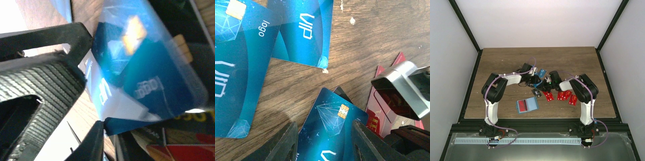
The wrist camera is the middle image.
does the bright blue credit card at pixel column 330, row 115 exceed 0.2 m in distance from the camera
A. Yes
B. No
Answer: B
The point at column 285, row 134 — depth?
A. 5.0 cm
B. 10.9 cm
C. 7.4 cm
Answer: C
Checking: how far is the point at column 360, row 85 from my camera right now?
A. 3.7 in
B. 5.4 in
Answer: B
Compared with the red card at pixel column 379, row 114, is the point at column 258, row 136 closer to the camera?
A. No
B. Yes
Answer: B
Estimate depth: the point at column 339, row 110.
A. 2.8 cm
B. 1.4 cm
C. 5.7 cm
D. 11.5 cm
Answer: D
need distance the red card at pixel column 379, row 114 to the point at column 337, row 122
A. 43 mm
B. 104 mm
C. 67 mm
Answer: C
